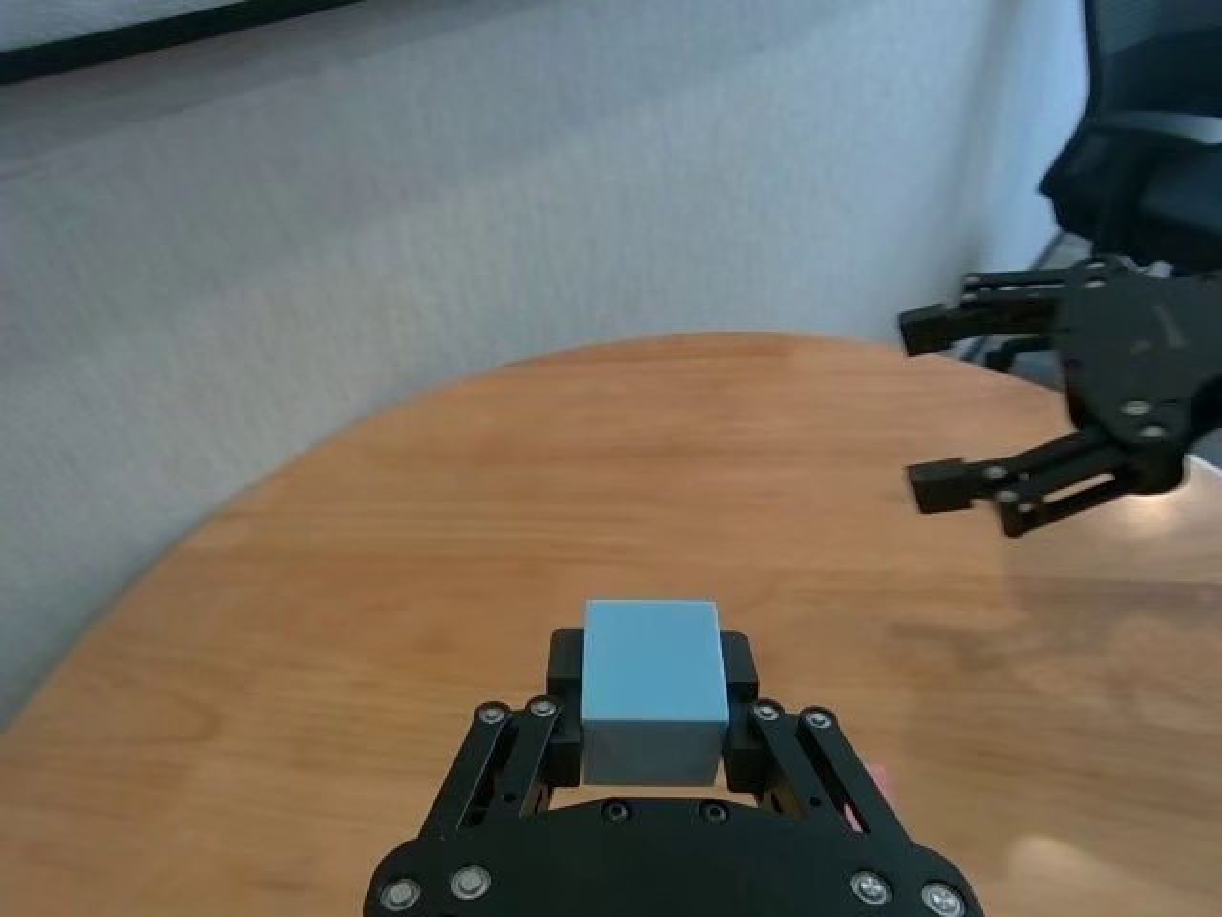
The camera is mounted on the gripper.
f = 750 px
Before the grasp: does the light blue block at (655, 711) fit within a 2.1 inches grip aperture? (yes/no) Yes
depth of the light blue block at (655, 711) Close to 147 millimeters.
